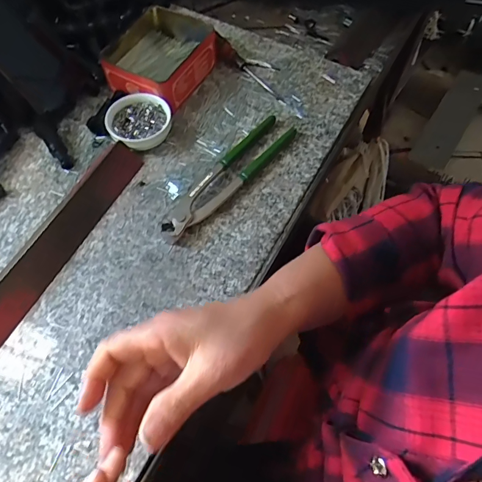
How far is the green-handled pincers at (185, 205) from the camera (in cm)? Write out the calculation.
Opposite edges: (170, 243), (293, 127)
True span ~ 18.5 cm
Apparent span = sqrt((293 - 170)**2 + (243 - 127)**2) = 169 px
Focal length ~ 380 px
Distance from the camera = focal length * true span / apparent span = 380 * 18.5 / 169 = 41.6 cm
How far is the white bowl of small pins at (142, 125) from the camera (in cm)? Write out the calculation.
Opposite edges: (104, 121), (171, 121)
True span ~ 7.8 cm
Apparent span = 171 - 104 = 67 px
Distance from the camera = focal length * true span / apparent span = 380 * 7.8 / 67 = 44.2 cm
